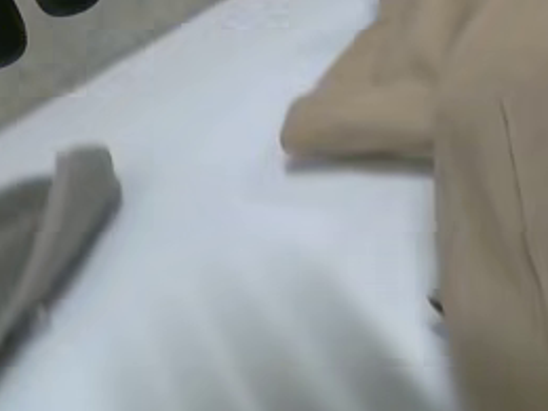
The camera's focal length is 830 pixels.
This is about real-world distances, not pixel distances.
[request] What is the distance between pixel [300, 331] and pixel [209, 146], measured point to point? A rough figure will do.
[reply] 19 cm.
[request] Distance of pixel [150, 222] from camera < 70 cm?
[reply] Yes.
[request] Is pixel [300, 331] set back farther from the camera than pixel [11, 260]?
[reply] No.
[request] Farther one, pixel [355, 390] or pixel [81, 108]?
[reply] Pixel [81, 108].
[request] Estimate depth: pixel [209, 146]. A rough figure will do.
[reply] 47 cm.
